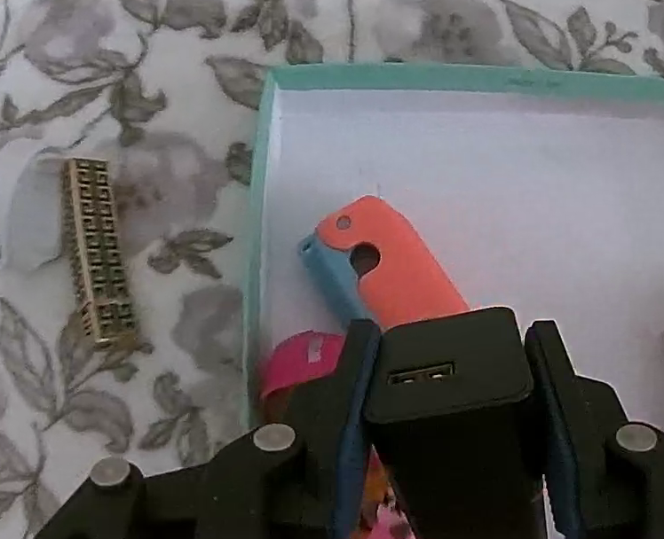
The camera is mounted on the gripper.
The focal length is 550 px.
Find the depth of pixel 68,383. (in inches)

8.3 inches, roughly.

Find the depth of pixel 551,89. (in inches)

8.5 inches, roughly.

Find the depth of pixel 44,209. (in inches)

8.5 inches, roughly.

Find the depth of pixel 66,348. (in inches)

8.5 inches, roughly.

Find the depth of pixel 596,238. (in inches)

8.4 inches, roughly.

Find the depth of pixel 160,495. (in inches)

3.2 inches, roughly.

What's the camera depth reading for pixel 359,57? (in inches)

Somewhere near 9.7 inches.

